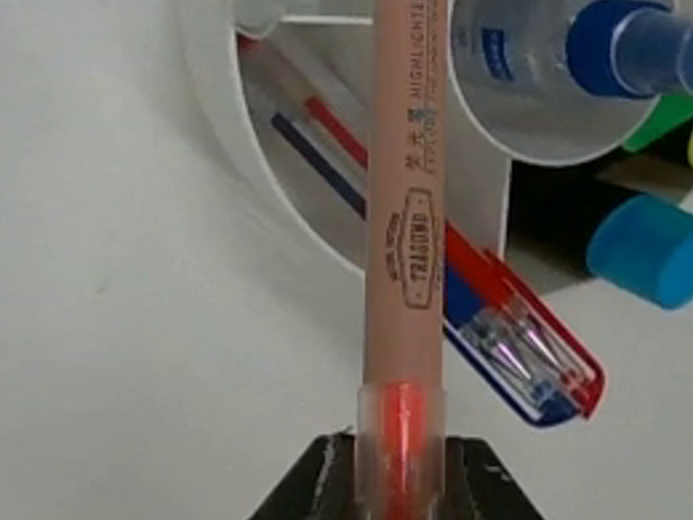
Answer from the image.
closer to camera (point (x=323, y=44) vs point (x=227, y=409)) = Point (x=323, y=44).
point (x=393, y=473) depth estimate = 13 cm.
point (x=59, y=228) depth from viewpoint = 33 cm.
larger camera distance point (x=54, y=364) or point (x=457, y=190) = Point (x=54, y=364).
